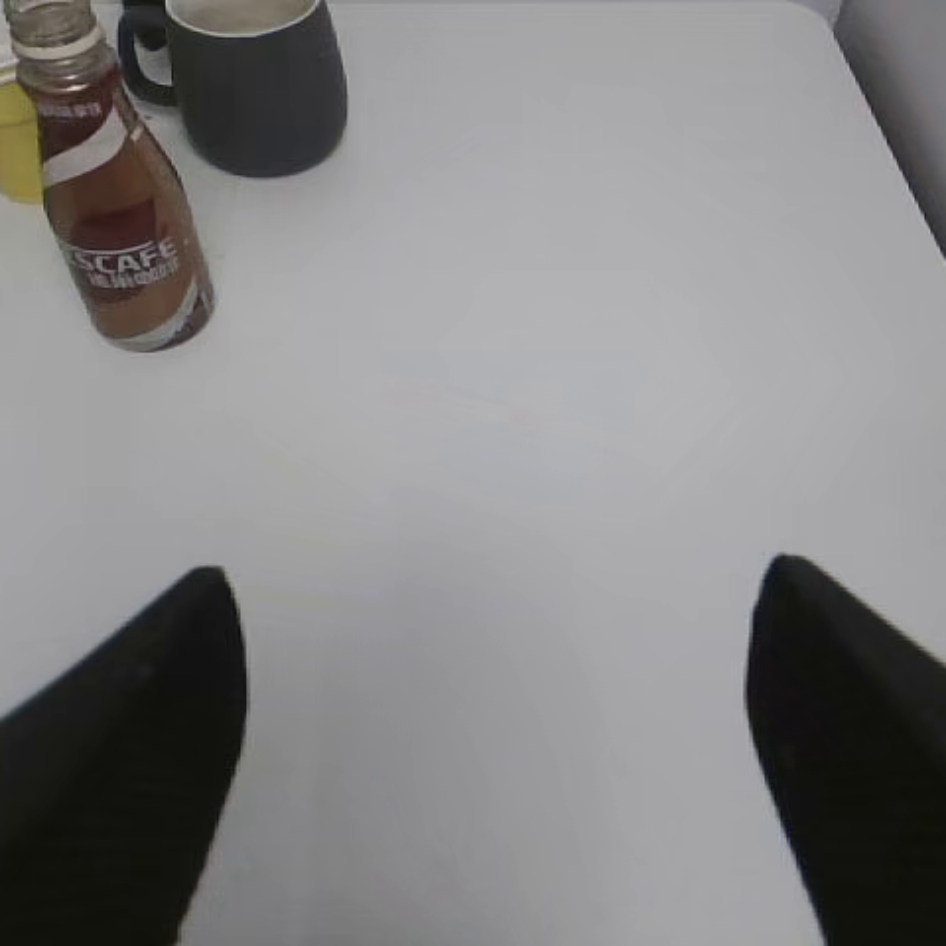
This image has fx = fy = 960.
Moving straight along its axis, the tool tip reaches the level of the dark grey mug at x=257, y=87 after 0.412 metres.
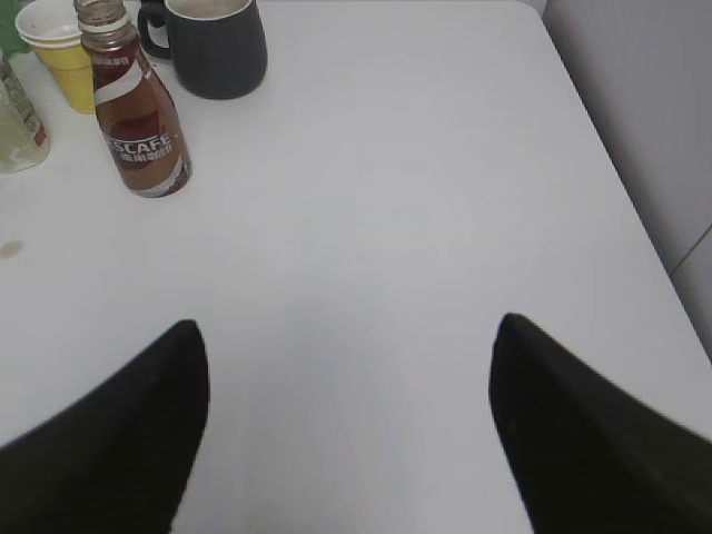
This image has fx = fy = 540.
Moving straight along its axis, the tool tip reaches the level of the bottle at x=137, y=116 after 0.288 metres.
